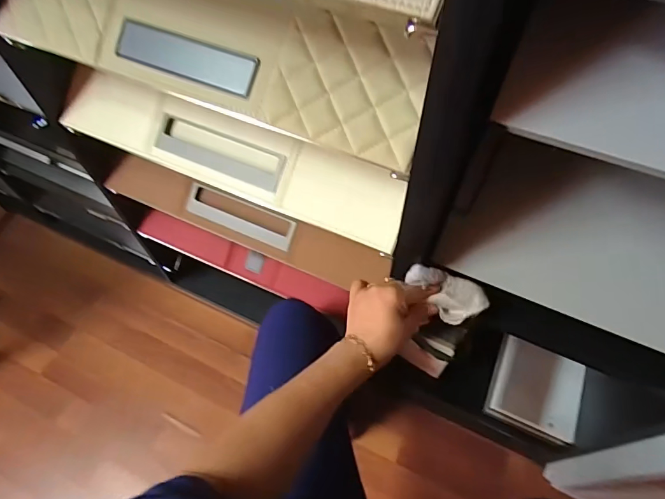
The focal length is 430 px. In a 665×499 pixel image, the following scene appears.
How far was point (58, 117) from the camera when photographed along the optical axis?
2.111ft

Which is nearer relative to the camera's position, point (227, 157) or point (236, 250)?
point (227, 157)

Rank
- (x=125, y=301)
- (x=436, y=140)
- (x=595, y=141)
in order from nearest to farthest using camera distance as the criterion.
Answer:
1. (x=436, y=140)
2. (x=595, y=141)
3. (x=125, y=301)

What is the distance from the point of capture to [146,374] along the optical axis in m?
0.998

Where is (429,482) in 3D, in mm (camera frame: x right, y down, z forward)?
(208, 496, 923)

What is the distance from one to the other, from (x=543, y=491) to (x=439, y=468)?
208 millimetres

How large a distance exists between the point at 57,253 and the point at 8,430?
48.0 centimetres

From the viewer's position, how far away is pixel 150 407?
99.7cm

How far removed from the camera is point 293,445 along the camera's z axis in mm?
376

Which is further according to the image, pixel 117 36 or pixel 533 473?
pixel 533 473

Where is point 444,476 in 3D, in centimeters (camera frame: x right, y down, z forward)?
(24.0, 48.3, 92.4)

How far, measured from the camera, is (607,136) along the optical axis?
1.256ft

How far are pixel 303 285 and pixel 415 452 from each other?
46.2 cm

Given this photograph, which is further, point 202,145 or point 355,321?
point 202,145

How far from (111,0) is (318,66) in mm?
263

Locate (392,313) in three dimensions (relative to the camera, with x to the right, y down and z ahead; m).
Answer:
(0.066, 0.069, 0.470)

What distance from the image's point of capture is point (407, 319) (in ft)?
1.583

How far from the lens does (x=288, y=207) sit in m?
0.565

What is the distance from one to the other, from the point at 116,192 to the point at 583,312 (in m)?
0.762

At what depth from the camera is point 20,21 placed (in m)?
0.518

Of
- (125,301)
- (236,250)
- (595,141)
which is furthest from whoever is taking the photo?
(125,301)

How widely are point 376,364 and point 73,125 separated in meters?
0.560

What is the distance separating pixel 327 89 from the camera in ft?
1.374
